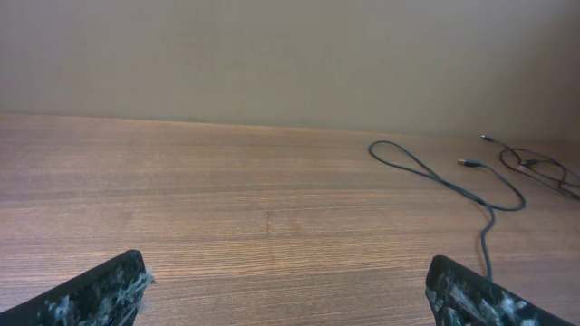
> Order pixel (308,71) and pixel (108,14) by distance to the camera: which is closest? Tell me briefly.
Pixel (108,14).
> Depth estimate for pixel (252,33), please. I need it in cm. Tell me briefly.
Depth: 54.3 centimeters.
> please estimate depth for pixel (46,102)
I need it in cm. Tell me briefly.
The camera is 53.5 centimeters from pixel (46,102).
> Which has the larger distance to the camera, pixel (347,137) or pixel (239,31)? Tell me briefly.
pixel (347,137)
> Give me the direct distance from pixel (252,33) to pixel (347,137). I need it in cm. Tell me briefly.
Estimated: 28.1 centimeters.
